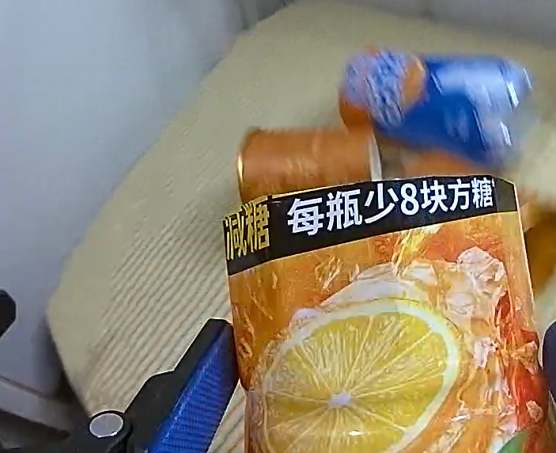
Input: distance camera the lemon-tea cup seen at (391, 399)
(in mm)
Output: 82 mm
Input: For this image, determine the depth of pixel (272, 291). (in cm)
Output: 9.8 cm
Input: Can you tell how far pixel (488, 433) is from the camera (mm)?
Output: 79 mm
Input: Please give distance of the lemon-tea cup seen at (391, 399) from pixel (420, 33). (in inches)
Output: 15.5 in
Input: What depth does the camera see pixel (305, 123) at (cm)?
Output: 40.0 cm
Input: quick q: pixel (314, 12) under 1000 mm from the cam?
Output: yep
